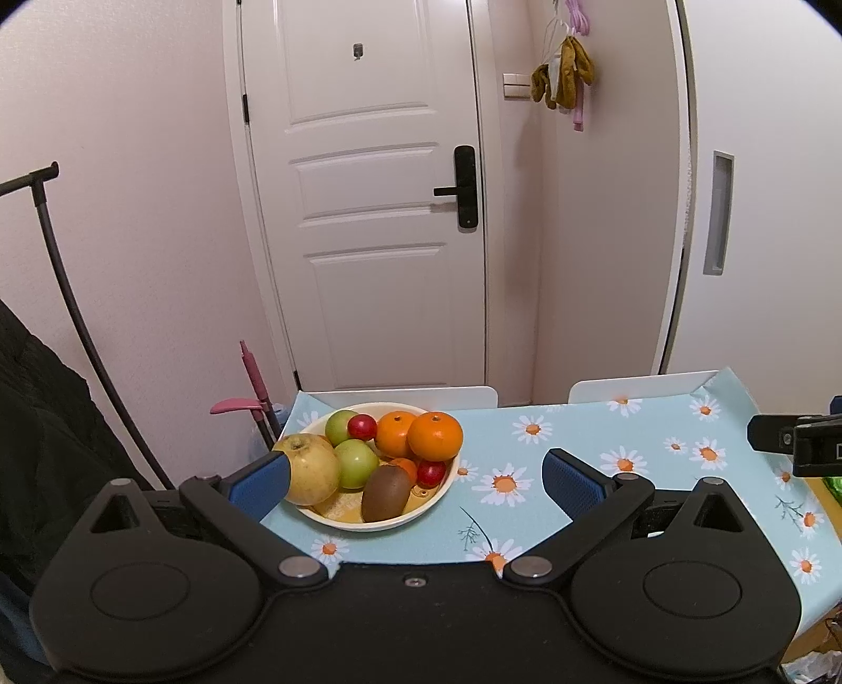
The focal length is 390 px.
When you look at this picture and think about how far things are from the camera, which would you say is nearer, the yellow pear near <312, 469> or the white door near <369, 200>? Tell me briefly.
The yellow pear, I think.
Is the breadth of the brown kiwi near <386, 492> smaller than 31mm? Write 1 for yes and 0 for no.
0
